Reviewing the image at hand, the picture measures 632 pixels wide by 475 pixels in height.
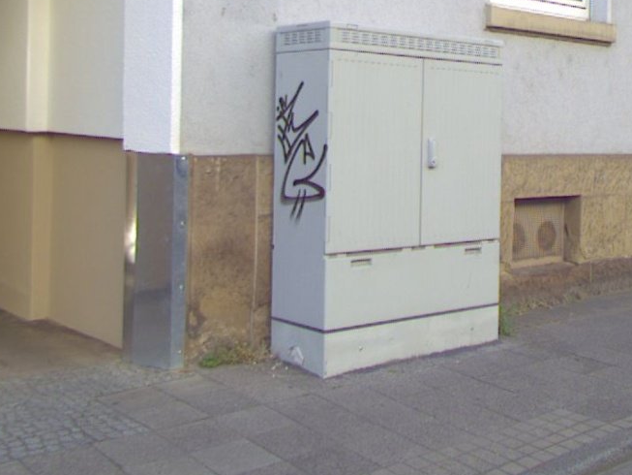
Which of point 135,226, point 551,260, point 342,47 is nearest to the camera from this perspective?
point 342,47

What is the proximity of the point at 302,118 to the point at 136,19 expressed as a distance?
3.42ft

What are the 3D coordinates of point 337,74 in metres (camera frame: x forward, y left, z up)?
(5.08, -0.12, 0.84)

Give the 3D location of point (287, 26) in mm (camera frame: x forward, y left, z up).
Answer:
(5366, 151, 1143)

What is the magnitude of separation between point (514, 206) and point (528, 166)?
0.34 meters

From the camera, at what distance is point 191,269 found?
5.22 meters

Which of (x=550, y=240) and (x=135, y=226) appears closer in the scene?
(x=135, y=226)

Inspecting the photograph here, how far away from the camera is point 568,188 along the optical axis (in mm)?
7227

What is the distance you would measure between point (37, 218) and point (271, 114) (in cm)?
195

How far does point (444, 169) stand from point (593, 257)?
2.42 meters

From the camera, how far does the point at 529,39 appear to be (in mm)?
6865

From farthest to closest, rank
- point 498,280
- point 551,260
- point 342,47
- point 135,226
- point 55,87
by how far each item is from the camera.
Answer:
1. point 551,260
2. point 498,280
3. point 55,87
4. point 135,226
5. point 342,47

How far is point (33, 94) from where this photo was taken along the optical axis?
637cm

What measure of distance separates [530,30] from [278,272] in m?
2.72

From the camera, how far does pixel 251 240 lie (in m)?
5.48

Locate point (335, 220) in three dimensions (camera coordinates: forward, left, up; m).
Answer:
(5.17, -0.11, 0.09)

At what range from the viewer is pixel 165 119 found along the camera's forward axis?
17.1 feet

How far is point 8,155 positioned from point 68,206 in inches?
30.3

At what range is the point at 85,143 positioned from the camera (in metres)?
6.18

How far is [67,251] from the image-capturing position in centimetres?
644

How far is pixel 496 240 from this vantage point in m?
5.97

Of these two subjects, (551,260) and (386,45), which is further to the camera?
(551,260)

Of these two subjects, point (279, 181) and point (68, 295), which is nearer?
point (279, 181)
